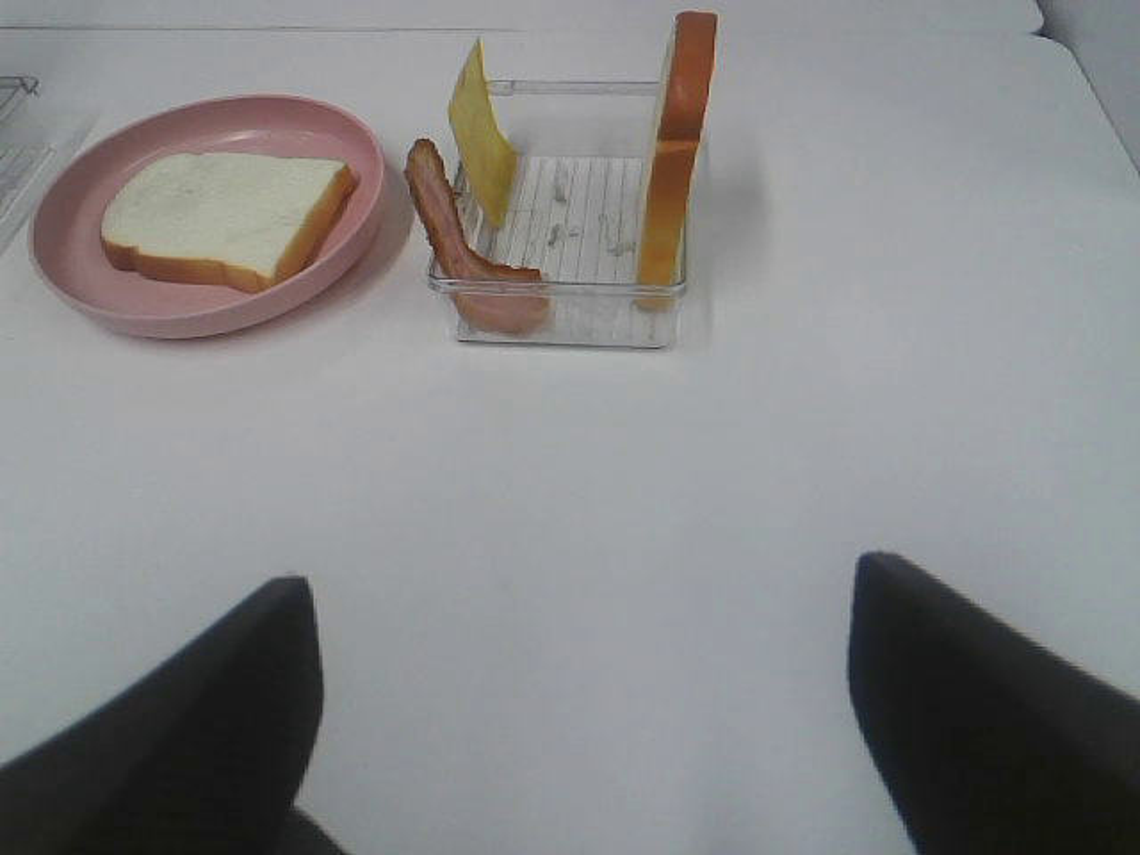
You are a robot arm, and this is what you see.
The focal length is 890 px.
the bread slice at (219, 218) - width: 130 millimeters
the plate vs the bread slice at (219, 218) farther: the plate
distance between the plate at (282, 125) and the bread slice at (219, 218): 112 millimeters
